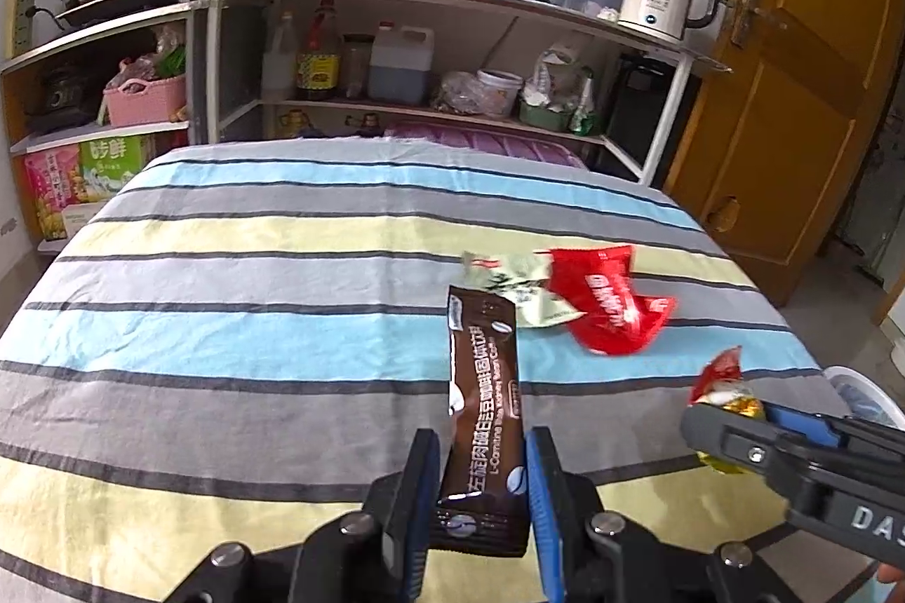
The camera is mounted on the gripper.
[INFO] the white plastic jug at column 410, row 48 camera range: 91.9 centimetres.
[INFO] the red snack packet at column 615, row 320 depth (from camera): 25.7 centimetres.
